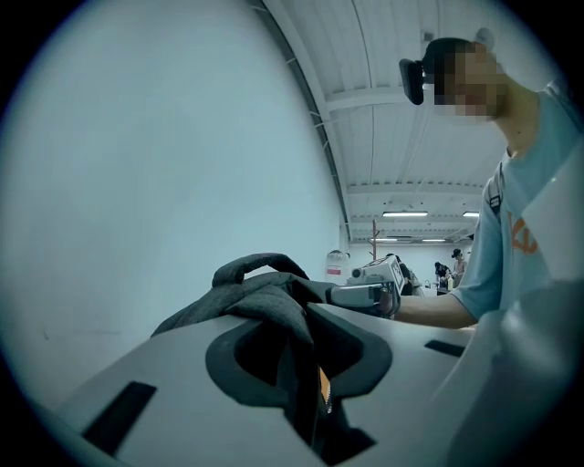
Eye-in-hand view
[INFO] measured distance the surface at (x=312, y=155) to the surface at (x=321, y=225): 0.78 metres
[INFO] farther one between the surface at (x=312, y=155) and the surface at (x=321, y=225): The surface at (x=321, y=225)
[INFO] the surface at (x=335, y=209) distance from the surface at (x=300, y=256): 2.01 metres
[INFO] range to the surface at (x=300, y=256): 0.94 metres
